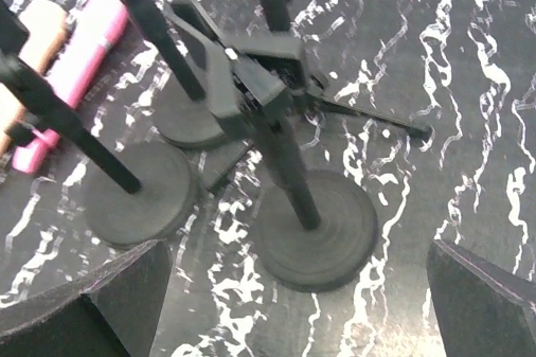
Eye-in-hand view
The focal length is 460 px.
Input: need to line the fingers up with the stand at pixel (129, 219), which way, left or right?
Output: Left, no doubt.
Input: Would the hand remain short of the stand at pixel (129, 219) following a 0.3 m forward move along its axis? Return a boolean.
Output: false
